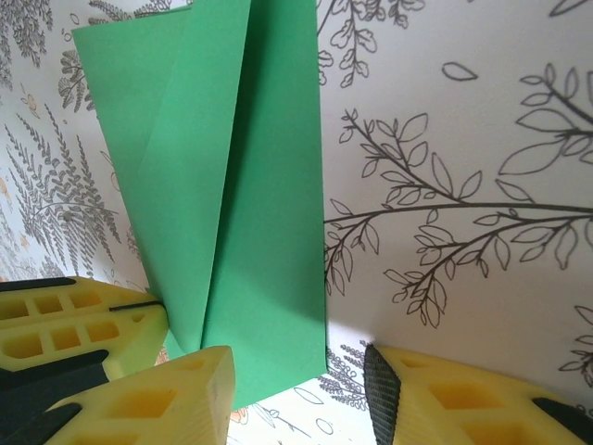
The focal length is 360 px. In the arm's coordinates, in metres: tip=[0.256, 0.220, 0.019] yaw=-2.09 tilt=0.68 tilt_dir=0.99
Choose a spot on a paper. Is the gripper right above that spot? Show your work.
Paper: pixel (246, 291)
Spot straight below the gripper: (324, 340)
Gap right in the picture ≈ -0.029 m
Gap up in the picture ≈ 0.004 m
Picture right, in the arm's axes = (cos(yaw), sin(yaw)) = (cos(-2.09), sin(-2.09)) = (-0.496, -0.868)
Picture up, in the arm's axes = (-sin(yaw), cos(yaw)) = (0.868, -0.496)
Move = gap right × picture right + gap up × picture up = -0.029 × (-0.496, -0.868) + 0.004 × (0.868, -0.496) = (0.018, 0.023) m
New position = tip + move = (0.256, 0.220) + (0.018, 0.023) = (0.274, 0.243) m
Distance to move = √(0.018² + 0.023²) = 0.029 m
Lined up (within 0.02 m)? 0.029 ≥ 0.02, so no
